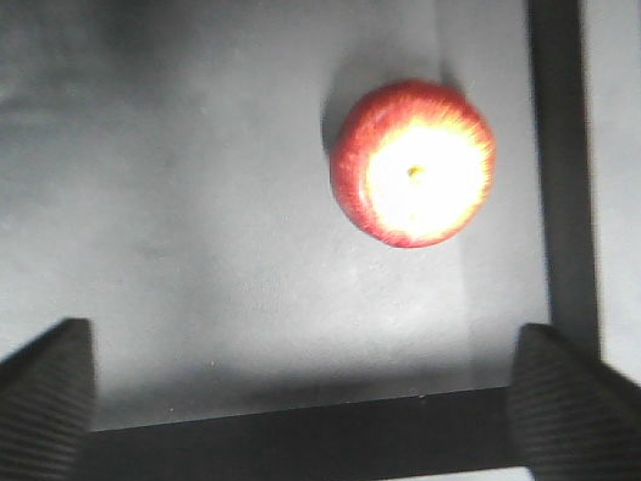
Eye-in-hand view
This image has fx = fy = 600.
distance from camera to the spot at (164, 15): 304 millimeters
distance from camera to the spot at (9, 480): 87 millimeters
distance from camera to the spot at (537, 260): 333 millimeters
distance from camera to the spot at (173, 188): 331 millimeters
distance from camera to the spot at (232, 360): 360 millimeters
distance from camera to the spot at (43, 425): 97 millimeters
